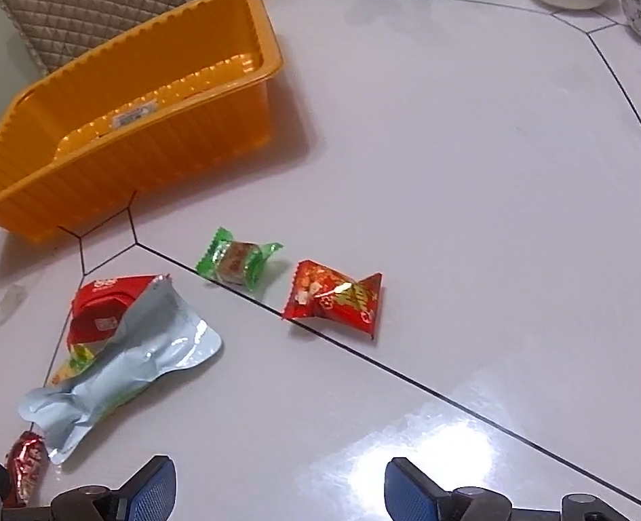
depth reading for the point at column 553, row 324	21.8 centimeters
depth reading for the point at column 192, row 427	23.4 centimeters
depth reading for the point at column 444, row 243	26.3 centimeters
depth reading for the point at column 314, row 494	19.8 centimeters
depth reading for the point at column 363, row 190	30.2 centimeters
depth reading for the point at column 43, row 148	44.8 centimeters
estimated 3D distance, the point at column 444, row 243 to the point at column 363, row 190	6.4 centimeters
